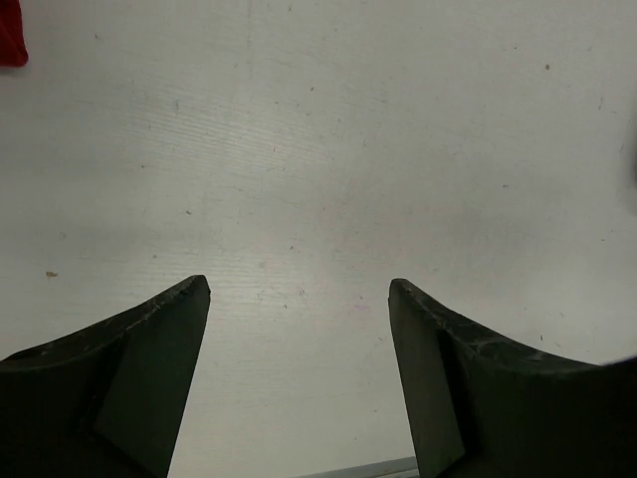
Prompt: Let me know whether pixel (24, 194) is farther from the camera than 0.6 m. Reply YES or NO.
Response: NO

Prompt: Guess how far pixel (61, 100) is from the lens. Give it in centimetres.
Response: 26 cm

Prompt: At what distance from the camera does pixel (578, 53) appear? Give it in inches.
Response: 18 in

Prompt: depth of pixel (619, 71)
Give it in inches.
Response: 19 in

